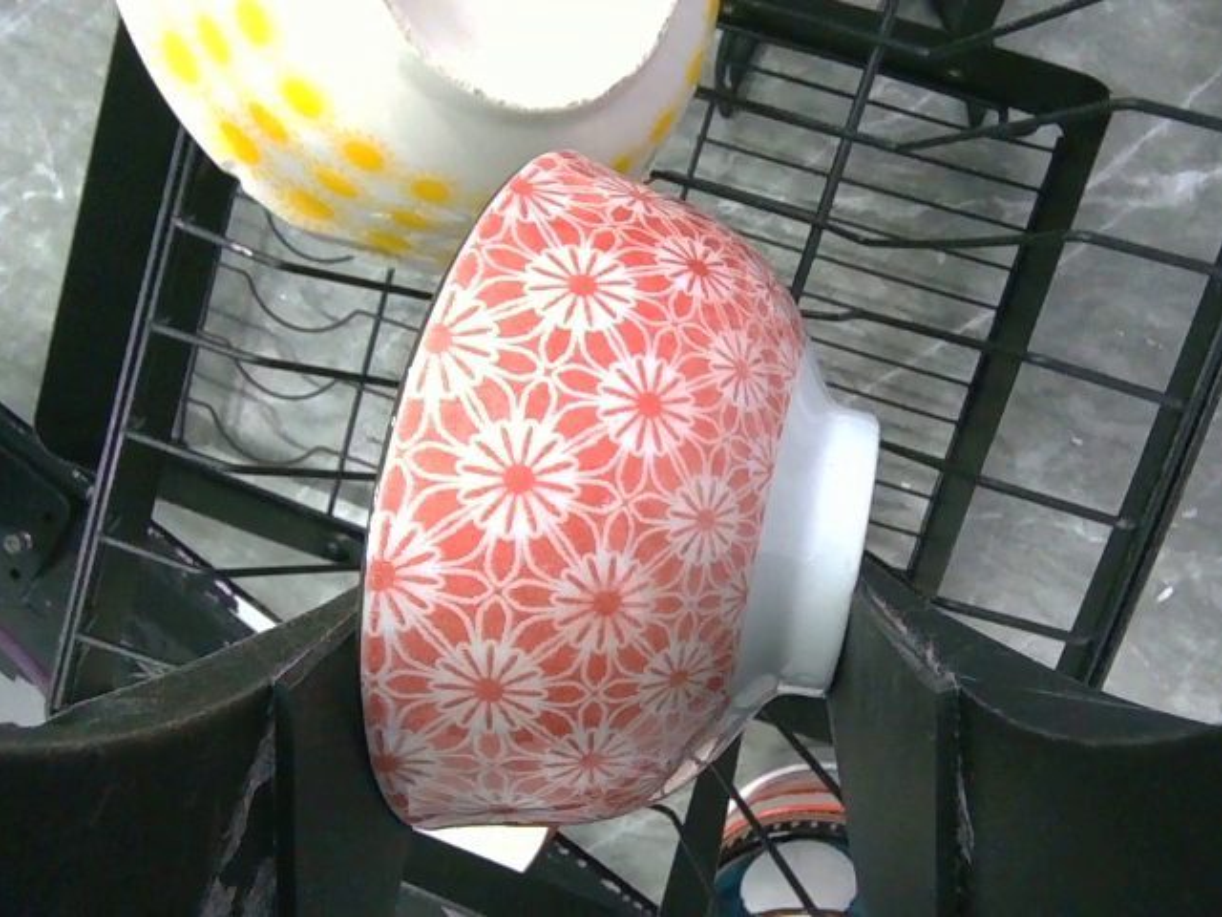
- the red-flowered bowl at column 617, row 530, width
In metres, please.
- 0.063 m
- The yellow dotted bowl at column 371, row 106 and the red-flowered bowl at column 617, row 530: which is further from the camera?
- the yellow dotted bowl
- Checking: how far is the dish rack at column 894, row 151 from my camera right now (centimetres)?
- 38.2 cm
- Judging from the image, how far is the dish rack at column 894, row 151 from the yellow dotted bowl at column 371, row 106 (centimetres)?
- 30.3 cm
